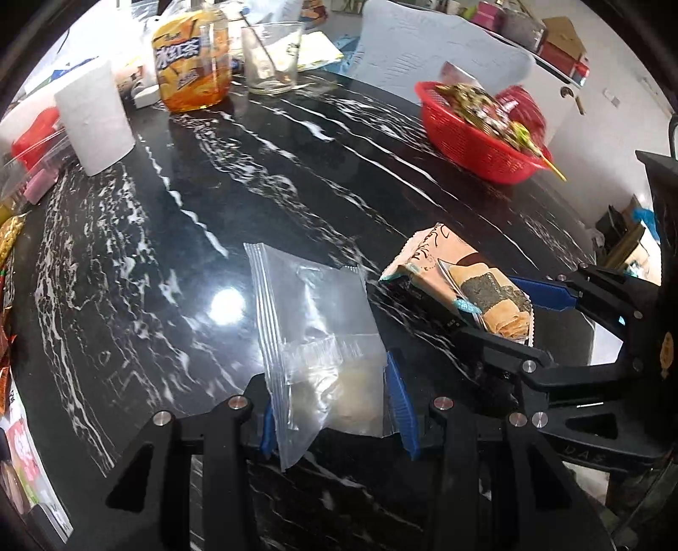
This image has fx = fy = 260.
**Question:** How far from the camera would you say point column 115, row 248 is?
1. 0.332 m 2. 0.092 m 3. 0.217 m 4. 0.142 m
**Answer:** 4

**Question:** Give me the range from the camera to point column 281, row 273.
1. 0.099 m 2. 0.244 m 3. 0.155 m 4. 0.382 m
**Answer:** 1

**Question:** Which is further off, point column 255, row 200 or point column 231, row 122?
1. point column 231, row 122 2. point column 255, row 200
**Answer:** 1

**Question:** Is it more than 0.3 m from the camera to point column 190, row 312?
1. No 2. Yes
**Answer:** 1

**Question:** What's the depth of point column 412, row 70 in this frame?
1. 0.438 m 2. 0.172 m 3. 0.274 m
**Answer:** 1

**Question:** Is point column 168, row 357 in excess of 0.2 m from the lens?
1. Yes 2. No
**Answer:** 2

